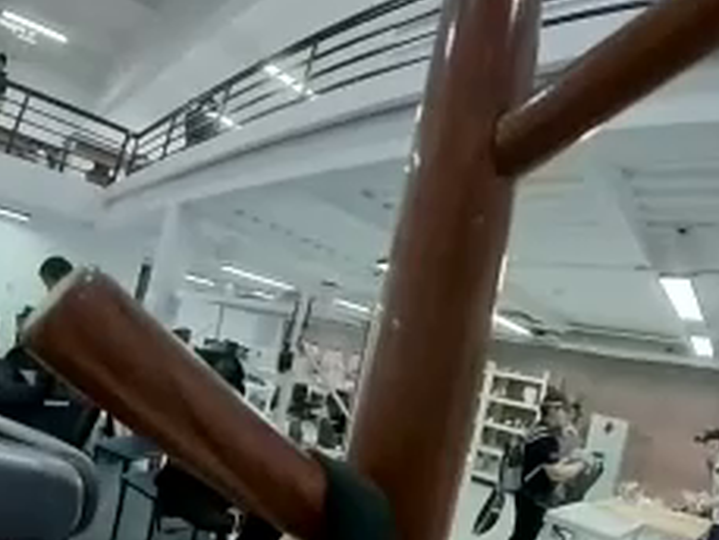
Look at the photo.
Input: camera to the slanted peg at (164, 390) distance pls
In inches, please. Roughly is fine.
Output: 3 inches
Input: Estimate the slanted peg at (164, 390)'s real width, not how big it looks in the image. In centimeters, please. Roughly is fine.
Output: 2 centimeters
